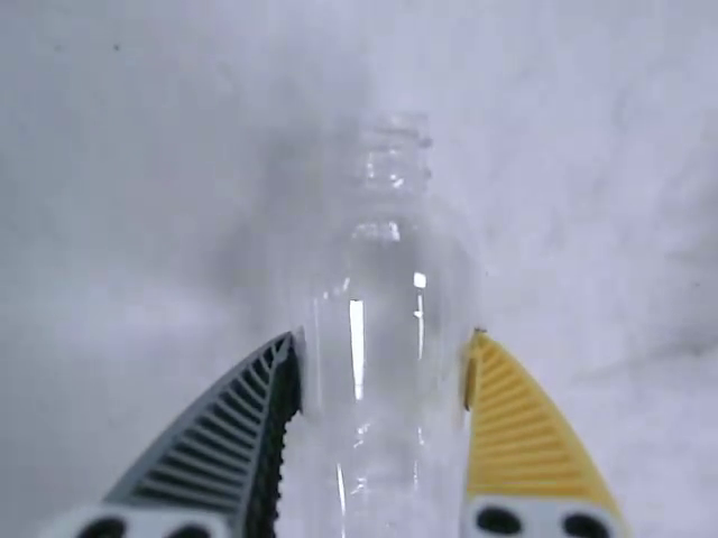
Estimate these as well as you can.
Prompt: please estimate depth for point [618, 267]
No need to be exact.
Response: 13 centimeters

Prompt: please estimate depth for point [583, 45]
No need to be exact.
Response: 12 centimeters

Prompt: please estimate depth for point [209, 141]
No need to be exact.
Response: 12 centimeters

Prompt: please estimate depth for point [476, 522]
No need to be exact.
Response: 7 centimeters

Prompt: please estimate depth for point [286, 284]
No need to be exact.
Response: 13 centimeters

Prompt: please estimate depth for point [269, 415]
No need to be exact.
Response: 10 centimeters

